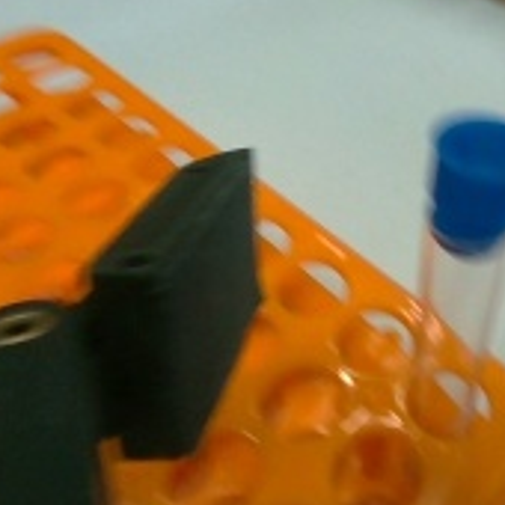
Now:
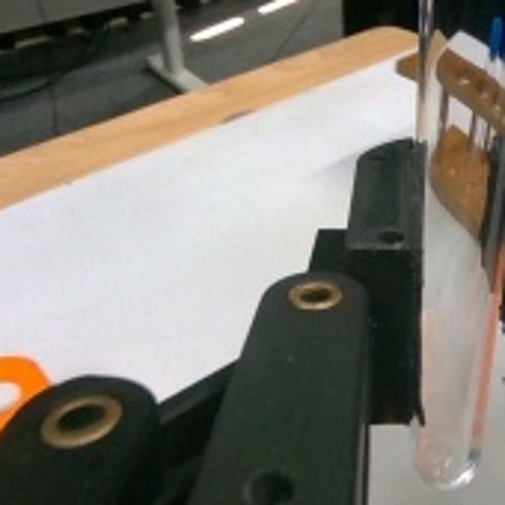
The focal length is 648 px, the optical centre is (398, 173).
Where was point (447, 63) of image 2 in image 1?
moved
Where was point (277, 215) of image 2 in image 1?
out of view
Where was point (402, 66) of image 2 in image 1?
out of view
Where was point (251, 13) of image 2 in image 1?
out of view
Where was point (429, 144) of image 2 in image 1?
moved
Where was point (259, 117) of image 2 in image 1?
out of view
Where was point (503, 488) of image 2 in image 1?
out of view
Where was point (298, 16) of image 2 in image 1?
out of view
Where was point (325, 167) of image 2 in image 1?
out of view
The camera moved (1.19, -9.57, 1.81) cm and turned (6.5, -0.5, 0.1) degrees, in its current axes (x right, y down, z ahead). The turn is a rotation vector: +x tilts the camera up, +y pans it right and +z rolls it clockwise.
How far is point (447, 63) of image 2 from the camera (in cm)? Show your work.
Same point in image 1: it moved, so can't triangulate
Depth by eye ≈ 6.7 cm
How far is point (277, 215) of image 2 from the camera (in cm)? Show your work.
Same point in image 1: out of view, so can't triangulate
Depth by eye ≈ 40.1 cm
